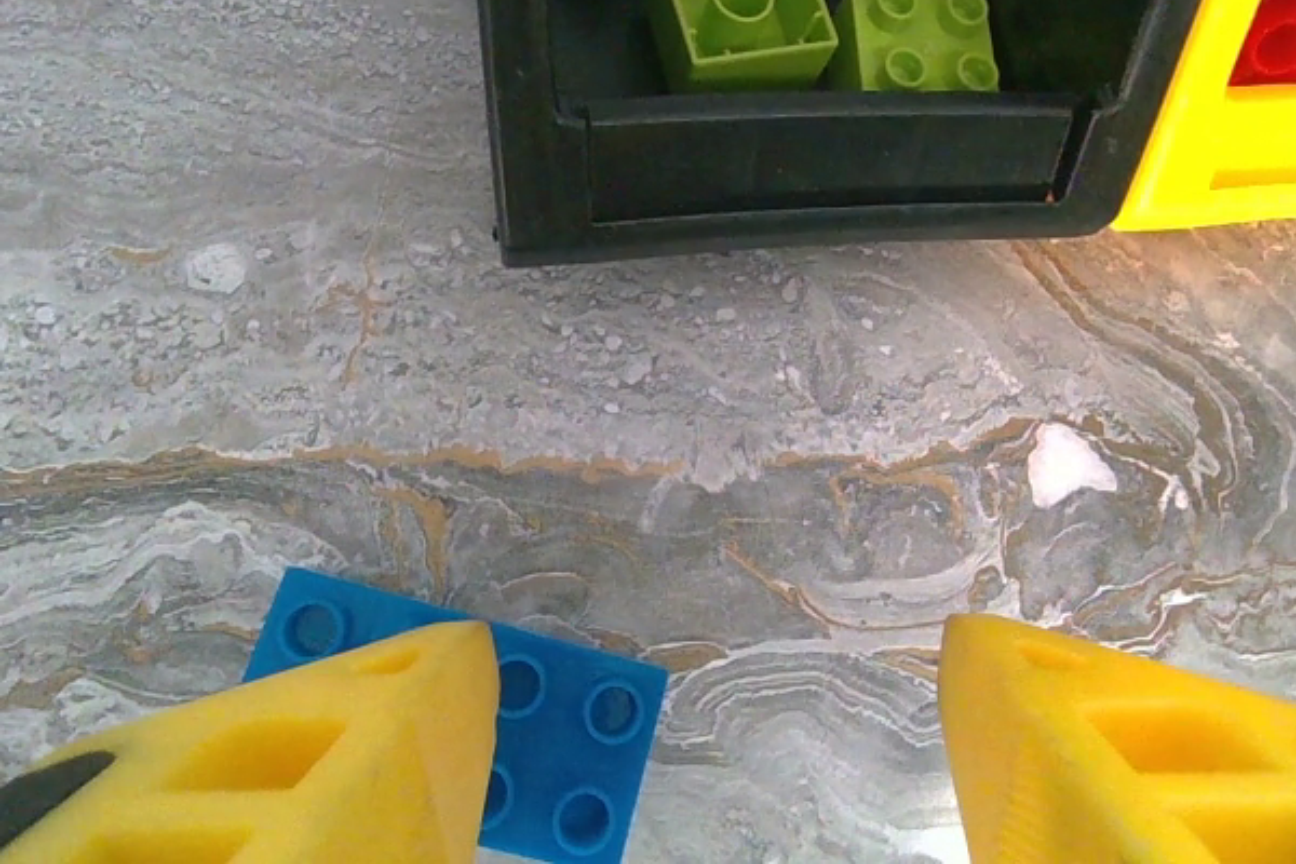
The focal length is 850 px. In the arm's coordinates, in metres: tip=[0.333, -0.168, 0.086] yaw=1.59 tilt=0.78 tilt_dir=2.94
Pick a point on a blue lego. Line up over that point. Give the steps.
Blue lego: pixel (577, 707)
Going straight down, the gripper lands at: (646, 650)
Error right in the picture ≈ -0.011 m
Error up in the picture ≈ -0.009 m
Picture right, in the arm's axes = (cos(yaw), sin(yaw)) = (cos(1.59), sin(1.59)) = (-0.019, 1.000)
Picture up, in the arm's axes = (-sin(yaw), cos(yaw)) = (-1.000, -0.019)
Move = error right × picture right + error up × picture up = -0.011 × (-0.019, 1.000) + (-0.009) × (-1.000, -0.019) = (0.009, -0.011) m
Goal = tip + move = (0.333, -0.168) + (0.009, -0.011) = (0.342, -0.179) m
Distance to move = √(0.009² + (-0.011)²) = 0.014 m
Lined up before moving (within 0.02 m)? 0.014 < 0.02, so yes
